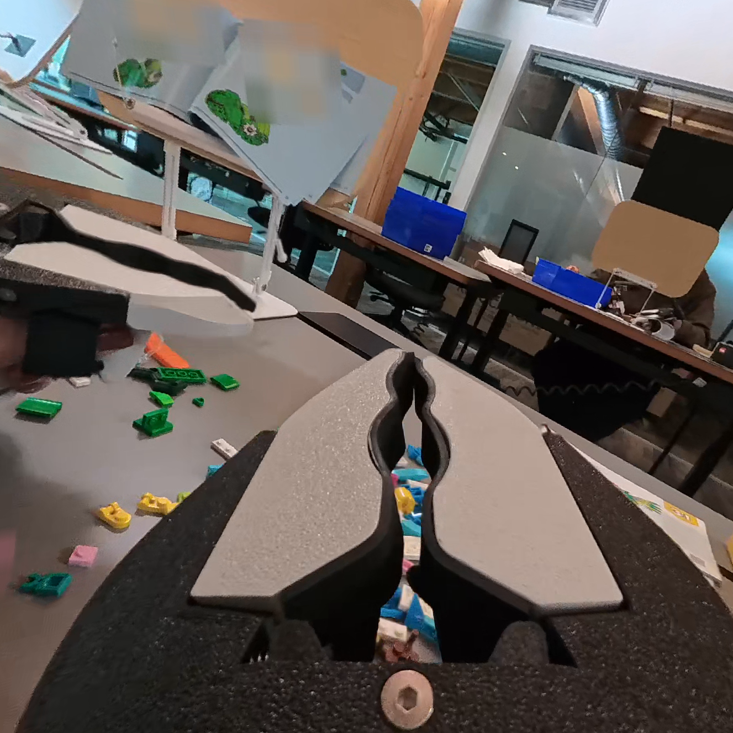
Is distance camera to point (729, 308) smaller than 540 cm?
Yes.
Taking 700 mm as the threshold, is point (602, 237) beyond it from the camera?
Yes.
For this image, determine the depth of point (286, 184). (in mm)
484 mm.
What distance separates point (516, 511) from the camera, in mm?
73 mm.
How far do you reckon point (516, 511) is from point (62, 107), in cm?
433.7 cm.
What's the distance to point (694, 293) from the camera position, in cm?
172.6 cm.
